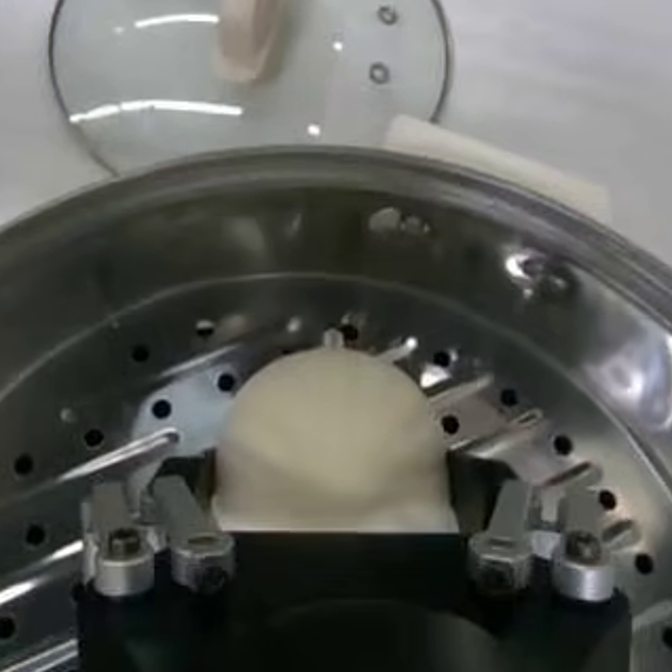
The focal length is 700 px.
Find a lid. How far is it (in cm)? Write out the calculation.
Position in the image: (170, 45)
Edge pixels: (49, 52), (440, 8)
Span in the image = √((440 − 49)² + (52 − 8)²) = 393 px
True span ≈ 28.4 cm
Distance = focal length × true span / span in the image = 700 × 28.4 / 393 = 50.6 cm
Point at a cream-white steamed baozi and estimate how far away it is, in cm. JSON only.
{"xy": [324, 419], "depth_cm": 23.6}
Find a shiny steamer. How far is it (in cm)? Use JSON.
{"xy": [670, 387], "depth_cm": 20.9}
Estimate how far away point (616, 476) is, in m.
0.243
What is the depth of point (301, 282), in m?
0.258
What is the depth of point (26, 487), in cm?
23.4
